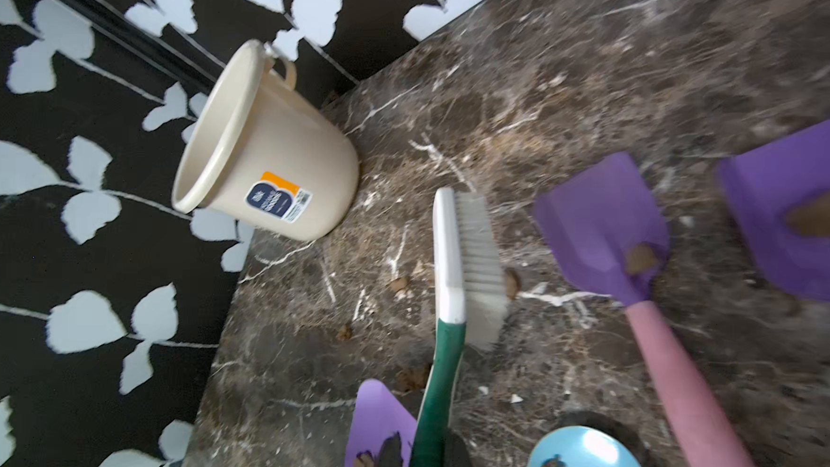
how far ahead along the gripper direction is the bucket at (268, 166) -> About 31.6 cm along the axis.
Lining up with the bucket at (268, 166) — what's the left/right and up/down move for the gripper? -> Move 17.9 cm to the left and 2.1 cm up to align with the bucket at (268, 166).
